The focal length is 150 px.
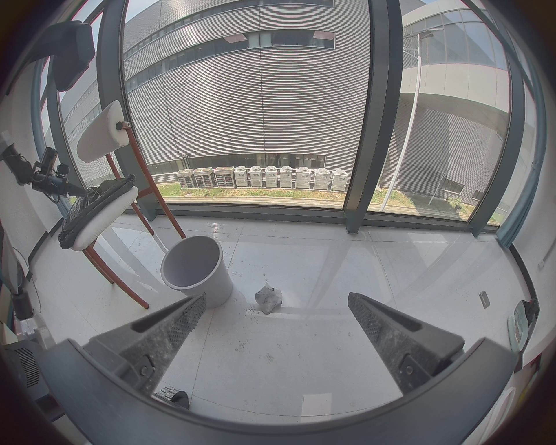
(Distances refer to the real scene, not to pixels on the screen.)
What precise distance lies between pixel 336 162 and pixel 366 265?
0.575 meters

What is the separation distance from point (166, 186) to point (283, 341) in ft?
4.053

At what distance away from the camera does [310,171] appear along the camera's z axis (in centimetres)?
82.2

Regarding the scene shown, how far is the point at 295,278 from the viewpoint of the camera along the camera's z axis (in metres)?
0.660

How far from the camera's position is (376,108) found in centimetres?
47.4

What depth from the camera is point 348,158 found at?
738 millimetres

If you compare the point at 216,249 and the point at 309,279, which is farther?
the point at 309,279

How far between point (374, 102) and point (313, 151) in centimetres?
38.8

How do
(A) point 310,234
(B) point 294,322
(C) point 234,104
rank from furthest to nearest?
(A) point 310,234 > (C) point 234,104 > (B) point 294,322

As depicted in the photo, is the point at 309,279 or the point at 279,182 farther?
the point at 279,182

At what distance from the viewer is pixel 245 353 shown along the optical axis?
0.428 m

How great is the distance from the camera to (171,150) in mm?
798

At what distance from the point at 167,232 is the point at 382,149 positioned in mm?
1318

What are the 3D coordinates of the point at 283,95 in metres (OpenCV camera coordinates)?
(0.032, -0.606, 0.581)

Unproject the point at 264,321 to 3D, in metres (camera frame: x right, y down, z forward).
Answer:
(-0.048, 0.378, 0.520)

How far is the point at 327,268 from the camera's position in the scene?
695 millimetres

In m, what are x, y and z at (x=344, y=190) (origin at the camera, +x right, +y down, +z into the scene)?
(0.416, -0.202, 0.868)

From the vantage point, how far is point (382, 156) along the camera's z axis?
0.552m

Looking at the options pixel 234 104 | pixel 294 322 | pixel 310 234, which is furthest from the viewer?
pixel 310 234

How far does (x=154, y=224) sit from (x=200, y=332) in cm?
90.0

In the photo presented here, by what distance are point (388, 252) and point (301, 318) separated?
0.627 meters

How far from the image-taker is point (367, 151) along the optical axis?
2.010 ft
